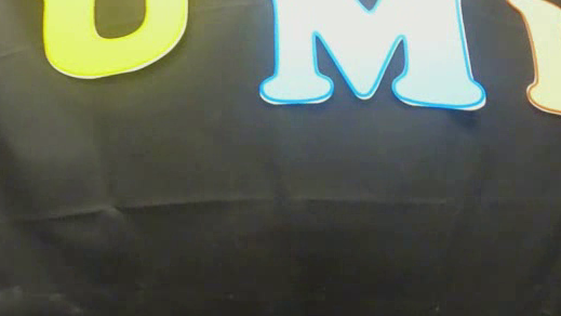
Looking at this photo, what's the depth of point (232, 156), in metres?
approximately 0.590 metres

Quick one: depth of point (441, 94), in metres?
approximately 0.534 metres

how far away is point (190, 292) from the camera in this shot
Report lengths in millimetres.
approximately 615 millimetres

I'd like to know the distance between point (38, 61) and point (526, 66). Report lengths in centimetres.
approximately 88.2 centimetres

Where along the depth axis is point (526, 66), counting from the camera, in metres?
approximately 0.508 metres

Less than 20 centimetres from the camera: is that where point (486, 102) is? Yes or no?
no

